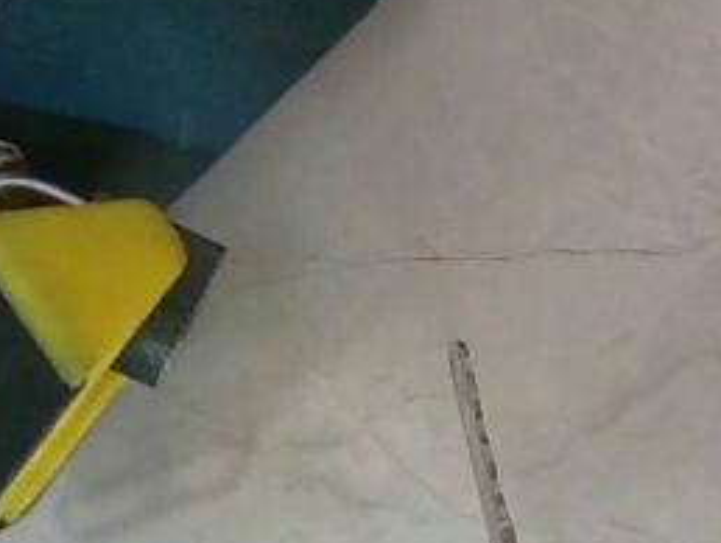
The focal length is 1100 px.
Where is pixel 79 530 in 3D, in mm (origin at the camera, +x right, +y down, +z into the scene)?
(-74, 70, 313)

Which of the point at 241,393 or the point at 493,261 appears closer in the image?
the point at 493,261

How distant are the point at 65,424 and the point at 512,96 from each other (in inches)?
4.20

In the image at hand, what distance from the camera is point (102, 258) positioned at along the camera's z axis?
21.1cm

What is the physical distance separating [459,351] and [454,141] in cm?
4.3

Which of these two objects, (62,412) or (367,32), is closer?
(62,412)

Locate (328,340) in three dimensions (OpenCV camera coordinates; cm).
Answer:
(-0.6, 1.5, 24.5)

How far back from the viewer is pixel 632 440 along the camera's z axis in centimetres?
18.8

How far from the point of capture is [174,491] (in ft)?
0.93

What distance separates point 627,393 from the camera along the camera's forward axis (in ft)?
0.62

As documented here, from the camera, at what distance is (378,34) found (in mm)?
238

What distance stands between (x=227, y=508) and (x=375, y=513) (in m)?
0.05

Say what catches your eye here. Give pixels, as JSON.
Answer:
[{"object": "key", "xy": [487, 471]}]

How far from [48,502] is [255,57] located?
15.4cm

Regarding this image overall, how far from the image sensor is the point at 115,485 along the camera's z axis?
30.1 cm

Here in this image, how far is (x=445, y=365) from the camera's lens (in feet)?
0.72

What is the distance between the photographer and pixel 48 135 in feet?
0.76

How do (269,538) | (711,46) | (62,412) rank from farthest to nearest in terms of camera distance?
(269,538) → (62,412) → (711,46)
